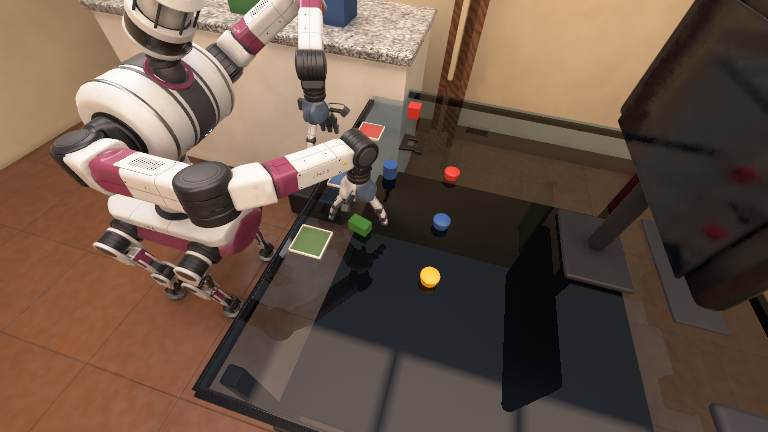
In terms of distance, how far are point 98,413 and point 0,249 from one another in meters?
1.17

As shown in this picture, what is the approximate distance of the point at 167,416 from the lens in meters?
1.22

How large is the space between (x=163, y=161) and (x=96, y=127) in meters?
0.22

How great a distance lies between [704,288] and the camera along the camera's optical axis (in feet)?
1.71

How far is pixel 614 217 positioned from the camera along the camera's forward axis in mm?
828

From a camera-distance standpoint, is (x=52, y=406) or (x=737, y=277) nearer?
(x=737, y=277)

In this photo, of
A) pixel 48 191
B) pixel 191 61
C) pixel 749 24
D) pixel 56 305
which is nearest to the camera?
pixel 749 24

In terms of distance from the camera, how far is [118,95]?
2.218 feet

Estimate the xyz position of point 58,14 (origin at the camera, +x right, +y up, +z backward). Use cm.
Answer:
(-217.9, 134.9, -211.0)

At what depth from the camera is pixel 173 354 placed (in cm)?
136.7

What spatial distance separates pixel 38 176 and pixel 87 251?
0.83 meters

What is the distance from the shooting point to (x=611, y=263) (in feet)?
2.94

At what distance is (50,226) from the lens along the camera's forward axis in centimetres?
176.2

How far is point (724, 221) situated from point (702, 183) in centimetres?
9.4

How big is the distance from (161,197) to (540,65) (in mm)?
2142

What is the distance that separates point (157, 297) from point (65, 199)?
1.02m

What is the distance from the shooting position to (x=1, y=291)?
1508 millimetres

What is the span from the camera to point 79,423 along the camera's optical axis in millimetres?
1194

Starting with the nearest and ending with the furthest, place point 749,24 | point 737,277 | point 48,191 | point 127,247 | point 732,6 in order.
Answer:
point 737,277
point 749,24
point 732,6
point 127,247
point 48,191

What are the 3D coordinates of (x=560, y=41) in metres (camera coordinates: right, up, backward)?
(1.027, 1.015, -1.833)

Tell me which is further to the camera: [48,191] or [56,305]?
[48,191]

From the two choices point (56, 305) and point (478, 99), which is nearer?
point (56, 305)

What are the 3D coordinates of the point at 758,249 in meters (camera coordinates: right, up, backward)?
(0.537, -0.048, -0.452)
